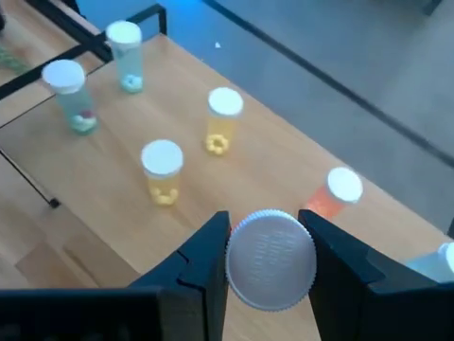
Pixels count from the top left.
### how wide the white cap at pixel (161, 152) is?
2.7 cm

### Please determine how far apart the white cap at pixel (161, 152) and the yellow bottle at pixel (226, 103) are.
6.4 cm

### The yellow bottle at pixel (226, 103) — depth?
23.0 cm

